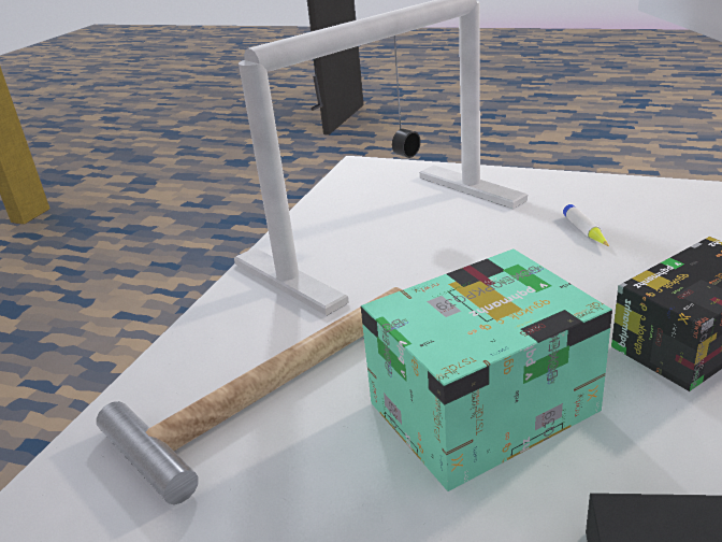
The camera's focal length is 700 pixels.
closer one? the cap near <406, 143> / the hammer near <215, 409>
the hammer

Pixel <154, 462> and pixel <128, 288>: how much farther off is the second one?
approximately 67.1 in

Checking: how far is the box near <485, 362> from my camera right now?
approximately 18.1 in

From the camera, how far is pixel <219, 303>?
approximately 29.1 in

Can you measure the hammer near <215, 409> to the cap near <406, 143>?
approximately 15.4 in

Are the camera and pixel <196, 475> separated by more than 30 in? True or false?
false

Say which is more distant from the camera: pixel <187, 523> or pixel <243, 256>.
pixel <243, 256>

I'd like the distance from the camera to pixel <457, 318>.
approximately 19.9 in

